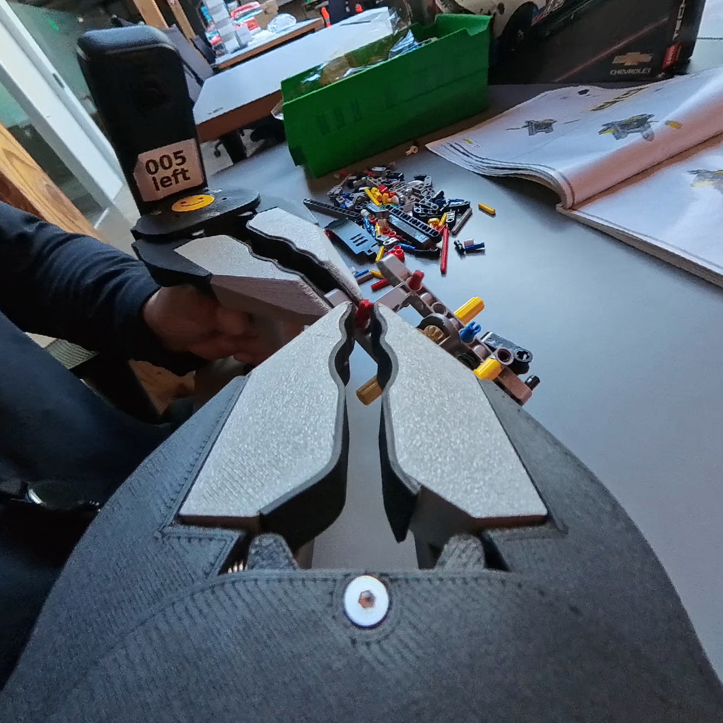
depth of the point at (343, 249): 38.0 cm
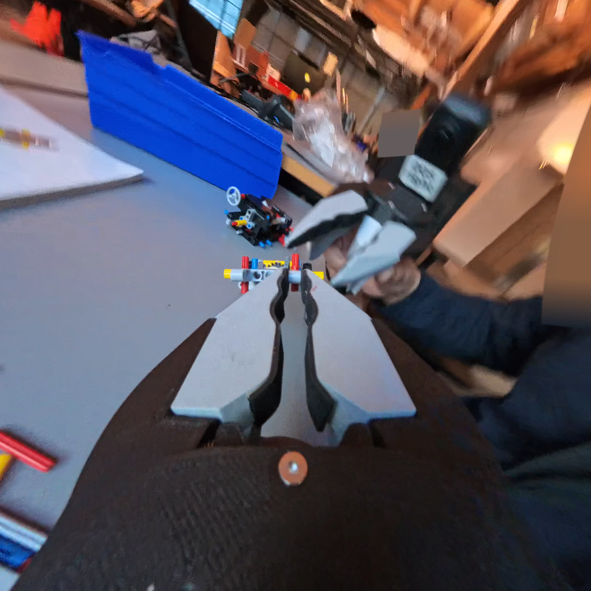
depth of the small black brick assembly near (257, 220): 34.4 cm
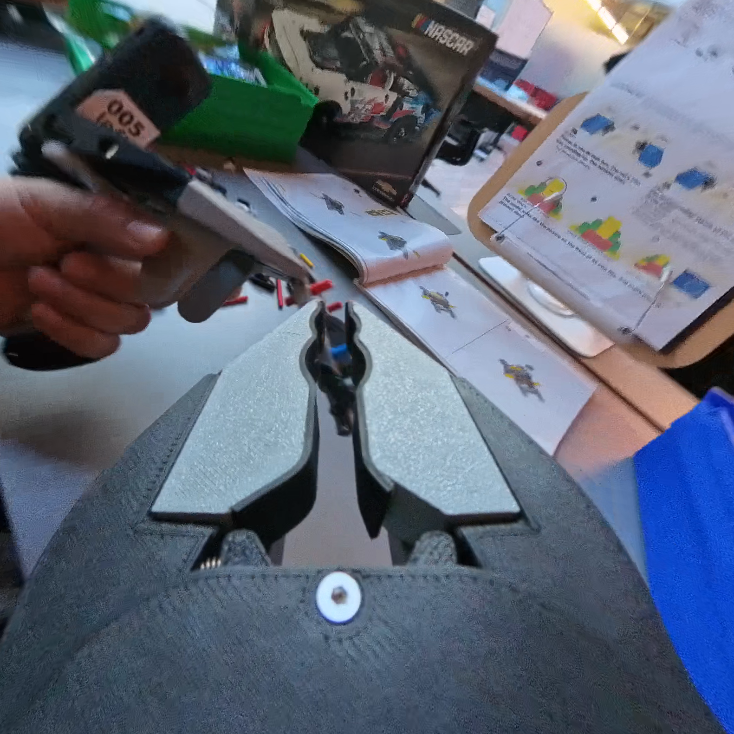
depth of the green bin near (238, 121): 48.6 cm
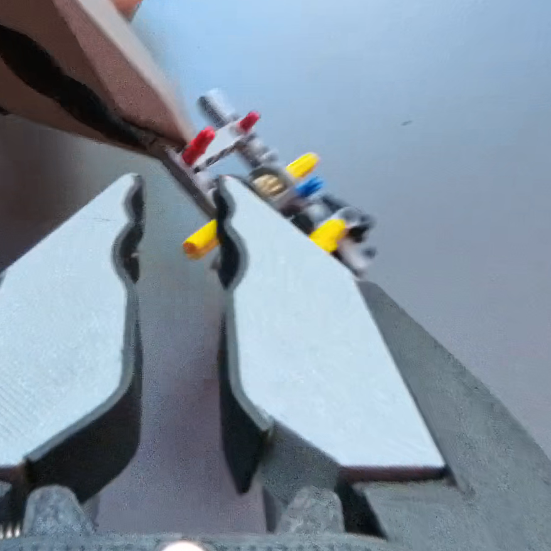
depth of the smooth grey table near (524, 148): 23.2 cm
